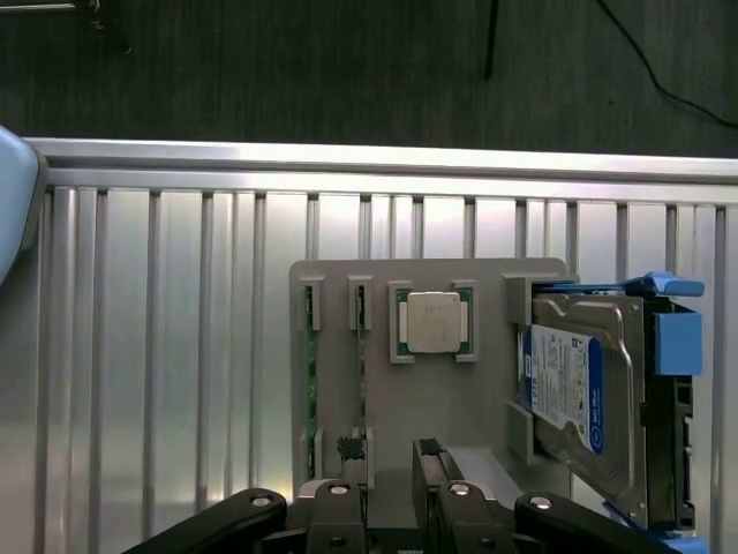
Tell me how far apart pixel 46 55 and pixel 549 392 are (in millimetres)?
1459

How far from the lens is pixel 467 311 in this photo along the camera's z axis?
1.078 ft

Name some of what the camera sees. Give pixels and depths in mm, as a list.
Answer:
- ribbed table (174, 347): 339 mm

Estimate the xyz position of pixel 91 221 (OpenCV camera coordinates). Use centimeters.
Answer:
(-20.8, -4.6, 33.8)

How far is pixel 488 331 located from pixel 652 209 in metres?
0.164

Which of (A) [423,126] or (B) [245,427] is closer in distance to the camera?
(B) [245,427]

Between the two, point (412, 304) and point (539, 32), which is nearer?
point (412, 304)

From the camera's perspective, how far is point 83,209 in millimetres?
338

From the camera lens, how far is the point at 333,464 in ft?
1.088

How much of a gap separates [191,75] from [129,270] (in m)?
1.040

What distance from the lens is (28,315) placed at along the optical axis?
0.335 m

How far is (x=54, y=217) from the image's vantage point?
338 millimetres

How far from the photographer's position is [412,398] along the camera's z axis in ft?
1.104

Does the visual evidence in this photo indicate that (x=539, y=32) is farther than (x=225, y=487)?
Yes

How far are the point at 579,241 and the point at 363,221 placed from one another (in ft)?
0.550

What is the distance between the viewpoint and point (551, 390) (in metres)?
0.277

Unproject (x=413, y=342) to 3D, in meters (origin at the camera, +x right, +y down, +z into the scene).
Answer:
(0.032, 0.043, 0.325)

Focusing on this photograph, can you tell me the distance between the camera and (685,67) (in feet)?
4.122
